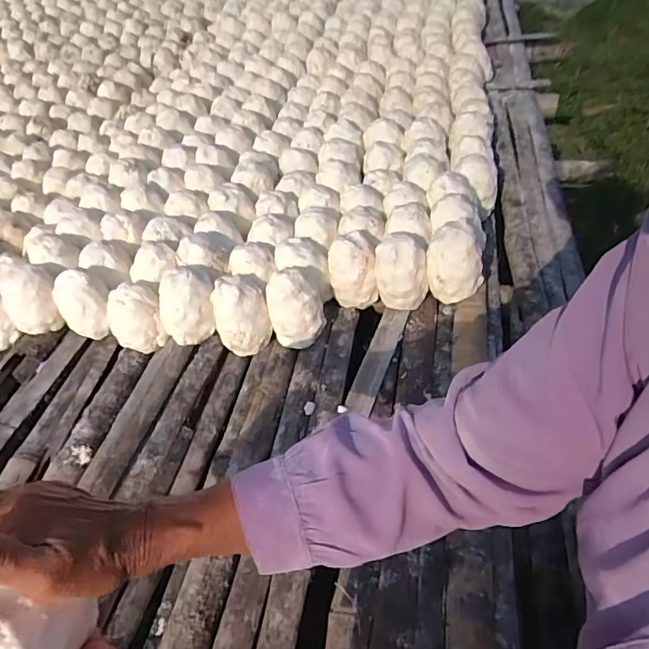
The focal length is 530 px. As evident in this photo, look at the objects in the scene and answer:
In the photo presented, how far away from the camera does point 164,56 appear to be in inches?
50.92

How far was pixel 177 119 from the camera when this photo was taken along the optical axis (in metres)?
1.075

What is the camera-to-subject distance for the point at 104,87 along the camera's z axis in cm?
121.0

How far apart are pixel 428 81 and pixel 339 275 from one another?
1.842 feet

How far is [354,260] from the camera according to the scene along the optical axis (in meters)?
0.761

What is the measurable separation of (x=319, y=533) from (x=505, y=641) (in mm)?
255

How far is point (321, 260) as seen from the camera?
79.2 centimetres

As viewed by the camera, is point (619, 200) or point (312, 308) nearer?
point (312, 308)

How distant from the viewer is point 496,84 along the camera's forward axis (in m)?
1.198

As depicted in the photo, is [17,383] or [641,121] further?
[641,121]

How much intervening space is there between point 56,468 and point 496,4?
62.87 inches

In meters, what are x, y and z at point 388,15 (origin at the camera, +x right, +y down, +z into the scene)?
(0.167, -0.804, 1.367)

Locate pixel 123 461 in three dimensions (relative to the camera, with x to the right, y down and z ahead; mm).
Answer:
(-248, 168, 648)

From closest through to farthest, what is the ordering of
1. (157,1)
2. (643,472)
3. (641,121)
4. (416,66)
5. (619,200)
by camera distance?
(643,472) → (416,66) → (157,1) → (619,200) → (641,121)

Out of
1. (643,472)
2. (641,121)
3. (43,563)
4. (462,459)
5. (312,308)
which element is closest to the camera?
(643,472)

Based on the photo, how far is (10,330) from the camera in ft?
2.509

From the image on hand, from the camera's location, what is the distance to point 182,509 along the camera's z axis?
14.38 inches

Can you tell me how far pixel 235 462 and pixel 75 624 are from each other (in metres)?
0.300

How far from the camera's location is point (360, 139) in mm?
1015

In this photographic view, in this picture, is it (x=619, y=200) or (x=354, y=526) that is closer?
(x=354, y=526)

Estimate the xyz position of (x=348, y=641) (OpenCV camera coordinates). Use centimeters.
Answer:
(2.3, 31.3, 51.8)

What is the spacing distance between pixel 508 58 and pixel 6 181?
1165 mm

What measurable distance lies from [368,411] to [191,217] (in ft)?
1.445
